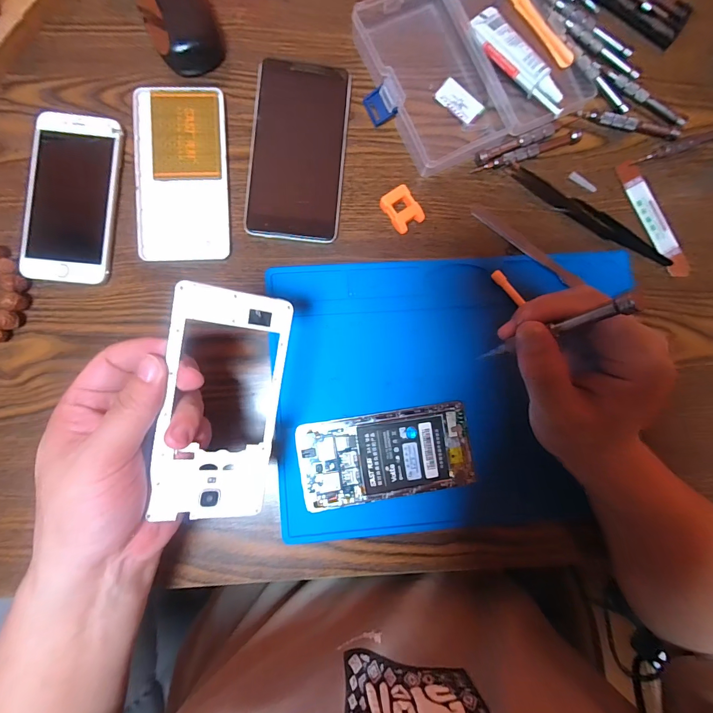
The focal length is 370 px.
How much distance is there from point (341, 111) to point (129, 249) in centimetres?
21.2

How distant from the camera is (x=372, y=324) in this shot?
31.3cm

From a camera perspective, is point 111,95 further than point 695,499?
Yes

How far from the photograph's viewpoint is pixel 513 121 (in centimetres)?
31.0

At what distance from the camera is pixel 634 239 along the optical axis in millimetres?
328

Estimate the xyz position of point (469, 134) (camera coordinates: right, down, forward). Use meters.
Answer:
(0.100, -0.197, 0.326)

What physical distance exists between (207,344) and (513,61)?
1.154ft

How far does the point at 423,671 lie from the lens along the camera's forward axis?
0.255 metres

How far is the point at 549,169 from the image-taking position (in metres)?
0.331

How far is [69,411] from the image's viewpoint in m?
0.207

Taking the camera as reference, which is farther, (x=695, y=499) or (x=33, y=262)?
(x=33, y=262)

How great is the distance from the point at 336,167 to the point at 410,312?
0.137m

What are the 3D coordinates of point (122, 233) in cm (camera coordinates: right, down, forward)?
(-19.3, -10.2, 30.3)

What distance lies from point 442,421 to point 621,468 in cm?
12.5

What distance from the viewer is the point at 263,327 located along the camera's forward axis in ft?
0.753

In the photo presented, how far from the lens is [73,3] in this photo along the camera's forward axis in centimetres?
31.0

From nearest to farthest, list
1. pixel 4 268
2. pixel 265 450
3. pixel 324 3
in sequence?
pixel 265 450 < pixel 4 268 < pixel 324 3

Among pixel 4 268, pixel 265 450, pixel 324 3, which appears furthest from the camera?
pixel 324 3

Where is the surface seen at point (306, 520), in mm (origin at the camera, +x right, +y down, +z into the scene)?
(-41, 134, 301)

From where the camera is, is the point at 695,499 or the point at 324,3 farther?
the point at 324,3

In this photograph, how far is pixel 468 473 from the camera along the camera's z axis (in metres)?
0.310

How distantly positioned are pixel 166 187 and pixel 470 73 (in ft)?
0.932

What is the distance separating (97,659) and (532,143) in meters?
0.499
